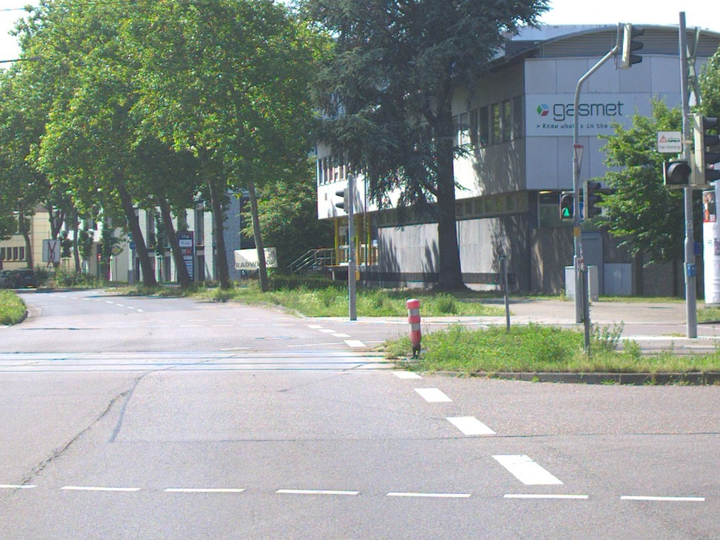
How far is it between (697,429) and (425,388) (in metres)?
4.55

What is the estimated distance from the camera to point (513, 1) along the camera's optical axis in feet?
212

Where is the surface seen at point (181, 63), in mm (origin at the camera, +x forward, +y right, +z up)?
(63549, -6151, 7096)

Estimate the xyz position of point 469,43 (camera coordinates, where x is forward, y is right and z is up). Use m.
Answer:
(64.18, 3.79, 7.83)

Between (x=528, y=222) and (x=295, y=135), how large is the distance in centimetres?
1232

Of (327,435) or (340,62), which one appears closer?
(327,435)

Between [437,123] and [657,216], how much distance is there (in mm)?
12074

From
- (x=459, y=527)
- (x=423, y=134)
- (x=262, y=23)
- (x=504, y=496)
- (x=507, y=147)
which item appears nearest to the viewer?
(x=459, y=527)

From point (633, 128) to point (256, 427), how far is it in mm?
52525

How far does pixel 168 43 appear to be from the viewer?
63099 mm

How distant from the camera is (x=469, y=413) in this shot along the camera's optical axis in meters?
16.8

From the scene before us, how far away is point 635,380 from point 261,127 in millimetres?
47987

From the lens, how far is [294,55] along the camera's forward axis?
198ft

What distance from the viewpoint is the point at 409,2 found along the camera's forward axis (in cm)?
6714

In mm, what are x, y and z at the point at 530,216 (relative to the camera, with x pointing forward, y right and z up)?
(70109, 6455, 2016)

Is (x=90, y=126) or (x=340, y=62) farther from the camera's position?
(x=90, y=126)

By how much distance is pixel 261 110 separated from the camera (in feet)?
205

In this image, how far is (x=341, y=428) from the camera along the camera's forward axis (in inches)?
621

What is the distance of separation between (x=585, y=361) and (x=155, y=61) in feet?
178

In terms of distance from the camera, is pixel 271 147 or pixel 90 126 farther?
pixel 90 126

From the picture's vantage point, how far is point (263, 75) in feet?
202

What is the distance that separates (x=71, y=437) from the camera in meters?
14.9

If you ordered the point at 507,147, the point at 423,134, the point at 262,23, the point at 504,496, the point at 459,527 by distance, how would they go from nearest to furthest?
the point at 459,527, the point at 504,496, the point at 262,23, the point at 423,134, the point at 507,147
